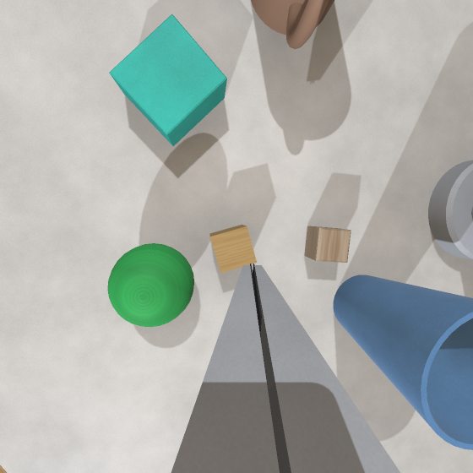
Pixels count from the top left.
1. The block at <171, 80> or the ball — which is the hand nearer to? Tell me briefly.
That's the ball.
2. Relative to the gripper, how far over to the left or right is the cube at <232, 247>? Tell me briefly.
It's 0.010 metres to the left.
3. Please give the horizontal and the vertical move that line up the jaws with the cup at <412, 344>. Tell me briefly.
Go 0.082 metres to the right and 0.028 metres down.
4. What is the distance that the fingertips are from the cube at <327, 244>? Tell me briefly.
I'd put it at 0.087 metres.
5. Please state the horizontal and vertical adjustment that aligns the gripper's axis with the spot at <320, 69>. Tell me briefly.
0.062 metres to the right and 0.107 metres up.
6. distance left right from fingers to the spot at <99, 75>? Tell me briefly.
I'd say 0.107 metres to the left.
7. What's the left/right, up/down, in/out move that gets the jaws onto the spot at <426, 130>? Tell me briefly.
The move is 0.159 metres to the right, 0.062 metres up and 0.127 metres forward.
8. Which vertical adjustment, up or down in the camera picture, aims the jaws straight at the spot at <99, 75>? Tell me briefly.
Up, in the camera frame.
